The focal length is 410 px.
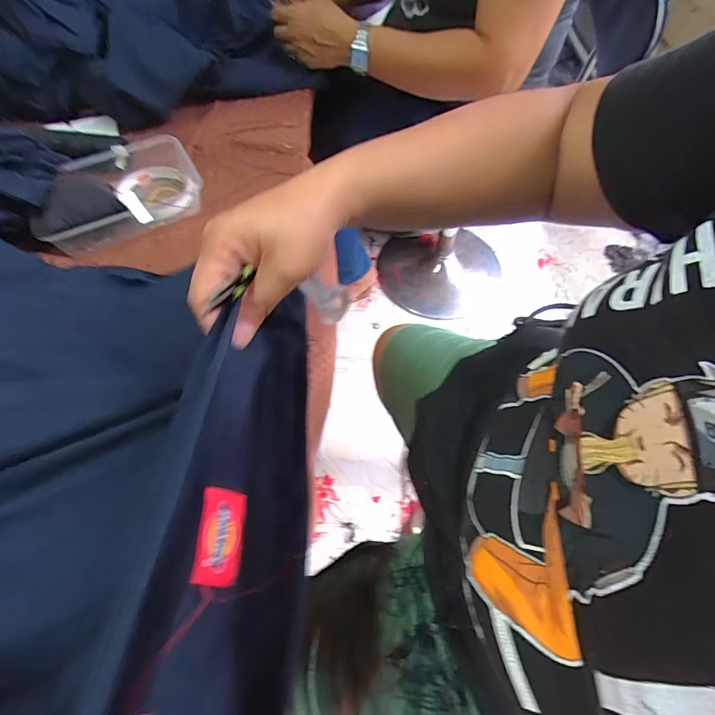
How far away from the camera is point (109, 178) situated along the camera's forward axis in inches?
19.82

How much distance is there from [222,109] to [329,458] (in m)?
0.738

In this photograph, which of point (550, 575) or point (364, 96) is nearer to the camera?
point (550, 575)

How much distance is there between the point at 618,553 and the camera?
0.164m

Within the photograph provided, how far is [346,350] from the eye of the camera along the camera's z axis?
1.157 metres

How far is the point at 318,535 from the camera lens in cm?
91.4

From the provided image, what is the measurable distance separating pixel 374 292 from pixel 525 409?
1.023 m

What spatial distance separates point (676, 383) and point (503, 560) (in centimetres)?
13.5

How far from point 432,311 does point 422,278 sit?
0.344 ft

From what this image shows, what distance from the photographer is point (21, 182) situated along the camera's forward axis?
0.404m

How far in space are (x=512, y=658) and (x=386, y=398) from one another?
1.335 ft

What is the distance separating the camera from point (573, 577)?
0.189m

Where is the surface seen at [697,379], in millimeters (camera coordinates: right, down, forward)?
(135, 9, 163)

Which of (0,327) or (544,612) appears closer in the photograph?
(544,612)

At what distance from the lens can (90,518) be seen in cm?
23.6

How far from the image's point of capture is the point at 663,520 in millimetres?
154

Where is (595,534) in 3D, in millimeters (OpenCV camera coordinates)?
(101, 75, 174)

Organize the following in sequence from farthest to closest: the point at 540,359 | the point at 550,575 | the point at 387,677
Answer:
1. the point at 387,677
2. the point at 540,359
3. the point at 550,575

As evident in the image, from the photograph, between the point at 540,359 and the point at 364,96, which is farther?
the point at 364,96

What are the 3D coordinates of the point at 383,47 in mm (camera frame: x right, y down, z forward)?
(38, -455, 604)

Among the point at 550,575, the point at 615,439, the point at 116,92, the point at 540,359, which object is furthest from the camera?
the point at 116,92

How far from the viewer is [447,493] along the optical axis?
1.067 feet

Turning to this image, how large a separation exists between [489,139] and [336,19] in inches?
19.67
